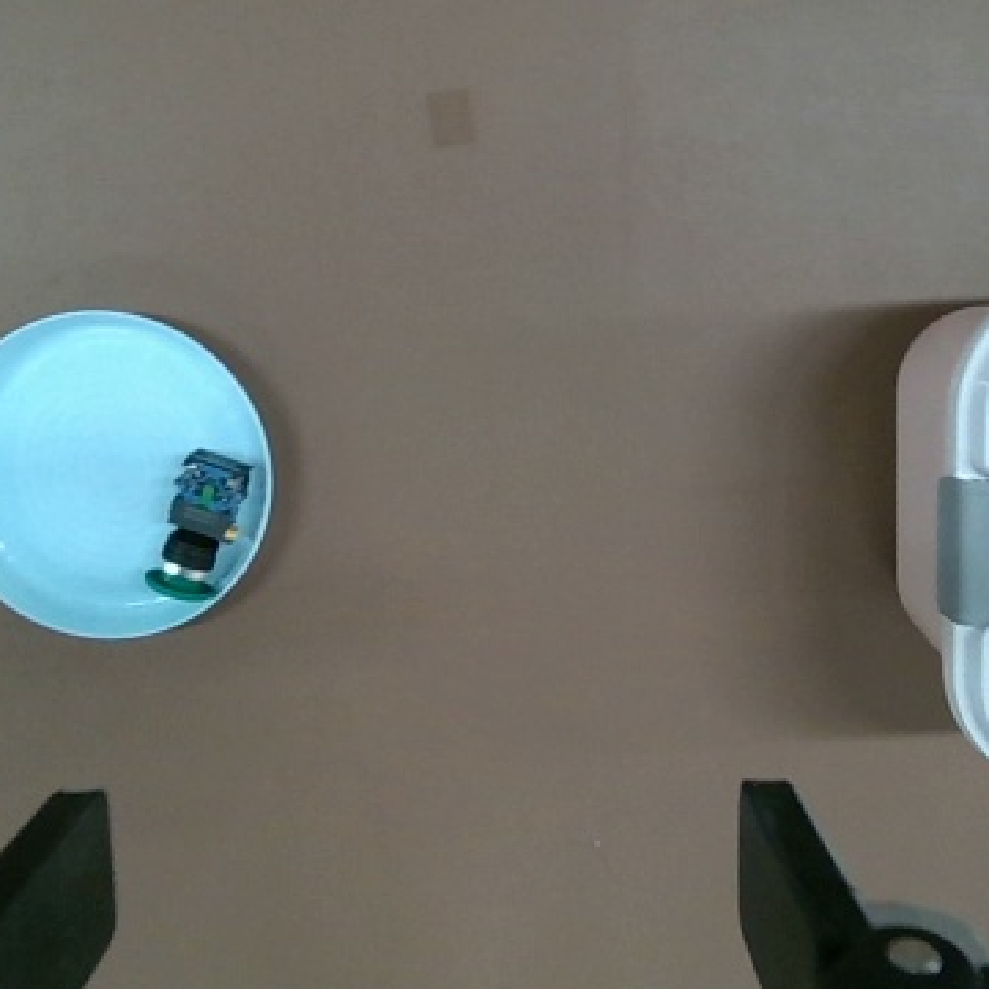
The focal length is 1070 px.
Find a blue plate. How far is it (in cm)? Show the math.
Position in the image: (67, 434)
Endpoints: (104, 313), (104, 636)
Span in pixels = 636 − 313 = 323 px
Real span ≈ 18.2 cm
Distance from the camera = focal length × real span / span in pixels = 1070 × 18.2 / 323 = 60.3 cm
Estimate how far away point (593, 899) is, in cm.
63.9
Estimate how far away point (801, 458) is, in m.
0.603
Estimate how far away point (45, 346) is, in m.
0.585
